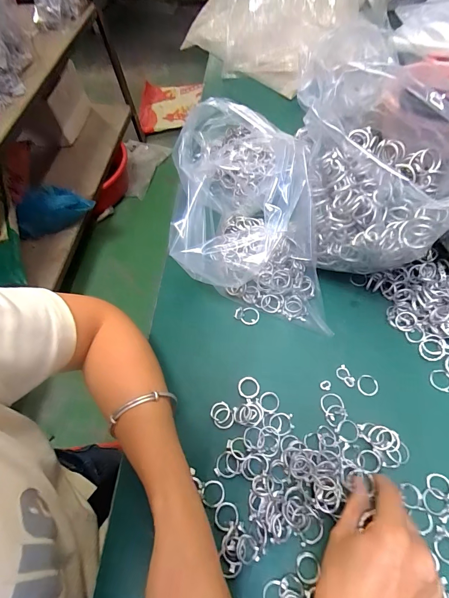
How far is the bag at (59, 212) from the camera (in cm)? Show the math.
Endpoints: (17, 222), (94, 202)
True size: about 28.2 cm
Apparent size = sqrt((94 - 17)^2 + (222 - 202)^2) = 80 px
Focal length: about 330 px
Distance from the camera = focal length * true size / apparent size = 330 * 28.2 / 80 = 116.3 cm
